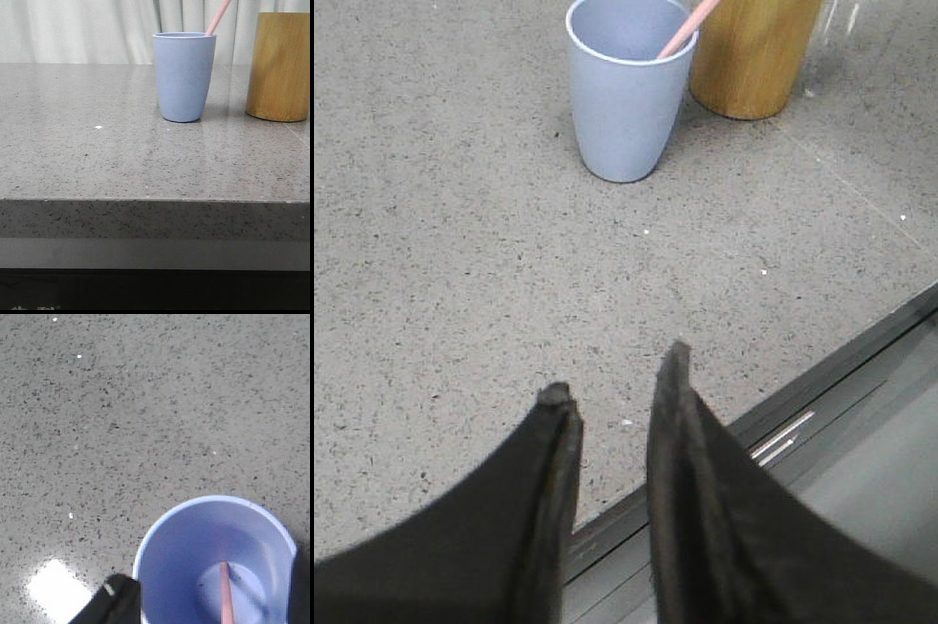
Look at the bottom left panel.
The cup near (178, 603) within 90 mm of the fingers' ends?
no
